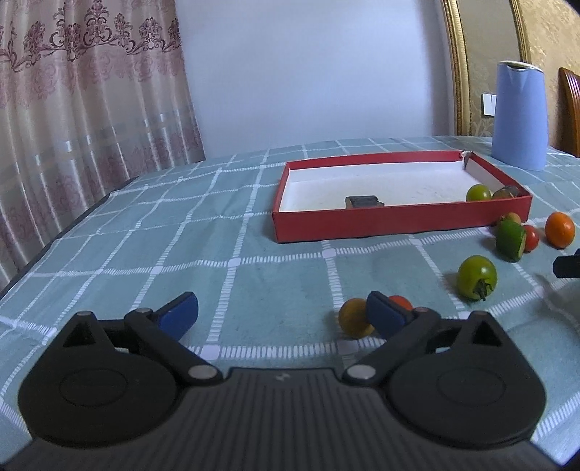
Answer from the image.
Depth estimate for the red box located at column 363, row 221, please. Answer: about 24.7 cm
Which sits in front relative to the camera, the surface at column 131, row 238 or the green tomato located at column 476, row 277? Answer: the green tomato located at column 476, row 277
What's the additional depth of the surface at column 76, row 290 compared with the surface at column 207, row 312? Answer: about 3.7 cm
From where this photo was taken, how far away is the surface at column 240, row 196? Answer: about 39.9 cm
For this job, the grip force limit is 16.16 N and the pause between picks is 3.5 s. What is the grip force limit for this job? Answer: The grip force limit is 16.16 N.
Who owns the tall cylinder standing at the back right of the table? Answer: I can't tell from the photo who owns the cylinder.
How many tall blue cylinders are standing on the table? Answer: There is one tall blue cylinder.
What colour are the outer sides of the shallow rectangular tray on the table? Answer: Red
